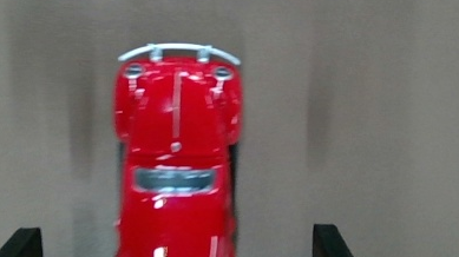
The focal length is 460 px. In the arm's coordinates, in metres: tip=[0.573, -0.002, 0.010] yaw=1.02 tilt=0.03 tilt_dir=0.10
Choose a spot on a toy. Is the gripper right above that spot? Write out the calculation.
Toy: pixel (176, 188)
Going straight down, the gripper lands at: (180, 235)
Gap right in the image ~ -0.001 m
Gap up in the image ~ 0.022 m
Image right, in the arm's axes = (cos(yaw), sin(yaw)) = (cos(1.02), sin(1.02)) = (0.523, 0.852)
Image up, in the arm's axes = (-sin(yaw), cos(yaw)) = (-0.852, 0.523)
Move = gap right * image right + gap up * image up = -0.001 * (0.523, 0.852) + 0.022 * (-0.852, 0.523) = (-0.019, 0.011) m
Goal = tip + move = (0.573, -0.002) + (-0.019, 0.011) = (0.554, 0.009) m
Length of the move = sqrt((-0.019)**2 + 0.011**2) = 0.022 m
Lined up (within 0.02 m)? 0.022 >= 0.02, so no
